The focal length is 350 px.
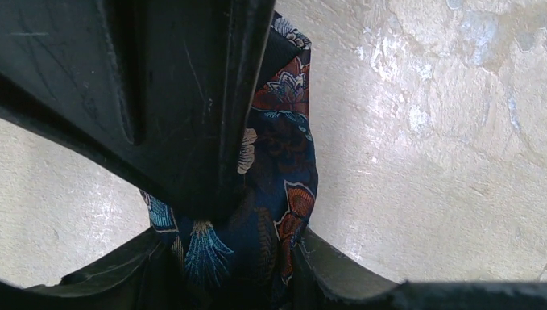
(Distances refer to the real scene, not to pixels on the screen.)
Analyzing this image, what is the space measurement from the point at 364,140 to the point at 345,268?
9.0 centimetres

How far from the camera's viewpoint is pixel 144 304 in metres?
0.071

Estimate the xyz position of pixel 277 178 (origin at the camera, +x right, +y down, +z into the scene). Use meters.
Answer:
(0.001, 0.007, 0.107)

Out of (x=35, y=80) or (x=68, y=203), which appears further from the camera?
(x=68, y=203)

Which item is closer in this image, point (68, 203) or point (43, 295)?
point (43, 295)

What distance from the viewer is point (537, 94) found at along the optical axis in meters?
0.163

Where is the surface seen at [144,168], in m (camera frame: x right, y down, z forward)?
(-0.031, 0.003, 0.082)

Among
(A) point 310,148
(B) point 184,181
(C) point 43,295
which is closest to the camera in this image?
(C) point 43,295

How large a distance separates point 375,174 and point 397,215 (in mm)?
23

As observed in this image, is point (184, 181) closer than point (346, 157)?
Yes

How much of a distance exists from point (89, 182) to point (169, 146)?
98 millimetres

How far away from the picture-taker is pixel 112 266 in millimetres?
78

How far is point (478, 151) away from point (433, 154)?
0.81 inches

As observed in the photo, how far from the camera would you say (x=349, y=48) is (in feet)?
0.510

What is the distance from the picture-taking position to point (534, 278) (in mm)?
173

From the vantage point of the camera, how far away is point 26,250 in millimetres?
158

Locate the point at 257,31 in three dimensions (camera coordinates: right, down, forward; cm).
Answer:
(-0.3, -2.1, 5.9)

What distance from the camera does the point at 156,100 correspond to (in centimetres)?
7.2

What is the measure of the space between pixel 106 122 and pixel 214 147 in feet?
0.080

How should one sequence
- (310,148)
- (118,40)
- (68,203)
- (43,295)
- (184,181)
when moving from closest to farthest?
1. (43,295)
2. (118,40)
3. (184,181)
4. (310,148)
5. (68,203)

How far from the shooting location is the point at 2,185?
0.504 ft

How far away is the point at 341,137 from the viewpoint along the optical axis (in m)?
0.160

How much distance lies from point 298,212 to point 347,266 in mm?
26
